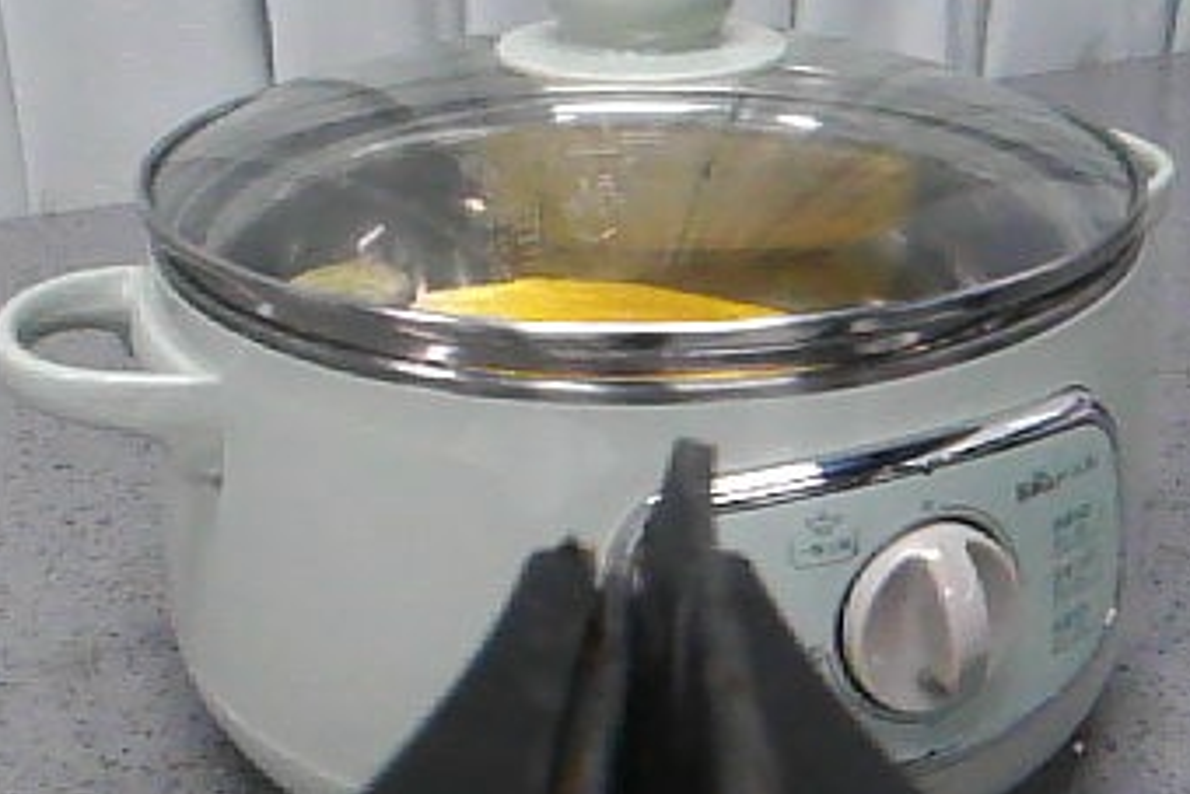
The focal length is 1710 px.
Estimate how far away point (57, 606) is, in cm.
49.4
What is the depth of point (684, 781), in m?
0.10
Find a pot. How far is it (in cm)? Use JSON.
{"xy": [432, 313], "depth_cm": 32.0}
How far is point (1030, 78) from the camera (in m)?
0.99
